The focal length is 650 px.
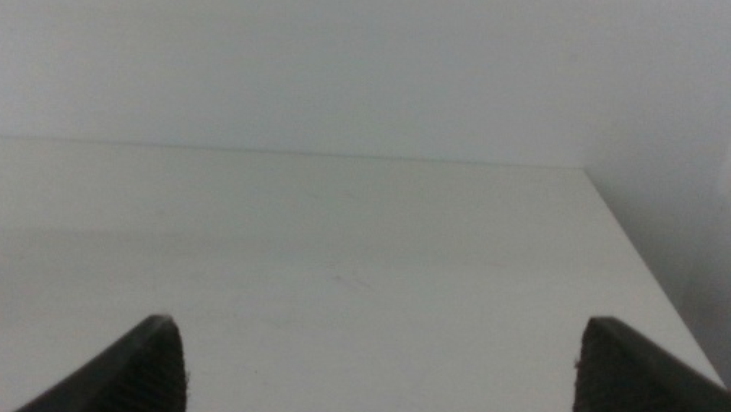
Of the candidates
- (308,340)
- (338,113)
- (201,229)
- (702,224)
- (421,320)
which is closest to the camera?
(308,340)

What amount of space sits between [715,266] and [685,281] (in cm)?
5.5

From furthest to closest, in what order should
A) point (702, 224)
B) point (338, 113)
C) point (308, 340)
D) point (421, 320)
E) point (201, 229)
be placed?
point (702, 224), point (338, 113), point (201, 229), point (421, 320), point (308, 340)

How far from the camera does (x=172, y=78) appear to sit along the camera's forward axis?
62.4 centimetres

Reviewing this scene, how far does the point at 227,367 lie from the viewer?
381mm

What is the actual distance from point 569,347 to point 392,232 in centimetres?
16.9

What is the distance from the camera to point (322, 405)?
1.179ft

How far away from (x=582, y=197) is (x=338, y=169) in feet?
0.742

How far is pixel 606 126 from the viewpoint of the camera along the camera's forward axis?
0.637 metres

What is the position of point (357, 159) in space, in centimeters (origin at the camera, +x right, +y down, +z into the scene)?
(-0.8, -4.6, 64.5)

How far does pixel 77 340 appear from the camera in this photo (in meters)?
0.394

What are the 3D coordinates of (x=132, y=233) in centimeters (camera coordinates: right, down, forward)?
(-18.0, 2.1, 50.3)

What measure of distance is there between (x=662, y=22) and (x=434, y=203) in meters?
0.262

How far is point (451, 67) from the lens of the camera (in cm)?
61.3

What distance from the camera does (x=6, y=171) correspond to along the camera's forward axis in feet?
1.899

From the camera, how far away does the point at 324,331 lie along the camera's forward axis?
0.415 m

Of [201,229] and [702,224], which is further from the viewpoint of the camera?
[702,224]

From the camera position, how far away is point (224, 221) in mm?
527

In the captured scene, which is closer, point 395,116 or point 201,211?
point 201,211

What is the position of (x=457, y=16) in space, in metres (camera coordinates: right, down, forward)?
(0.083, -0.172, 0.591)

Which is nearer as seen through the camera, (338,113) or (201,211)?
(201,211)

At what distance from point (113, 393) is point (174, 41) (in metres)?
0.569
